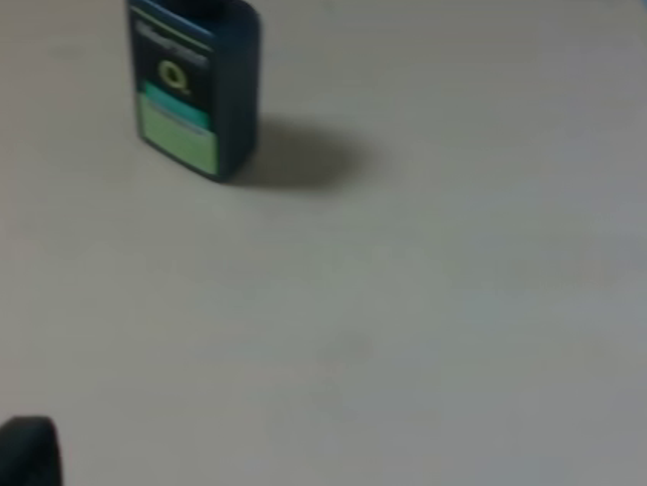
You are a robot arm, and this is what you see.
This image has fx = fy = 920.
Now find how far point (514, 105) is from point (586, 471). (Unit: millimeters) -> It comes to 253 millimeters.
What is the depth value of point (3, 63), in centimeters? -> Somewhere near 57.2 centimeters.
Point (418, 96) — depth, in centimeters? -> The camera is 58.7 centimeters from point (418, 96).
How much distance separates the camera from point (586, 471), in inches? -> 16.6 inches or so.
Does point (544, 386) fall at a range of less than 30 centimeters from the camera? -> no
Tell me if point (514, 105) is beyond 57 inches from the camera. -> no
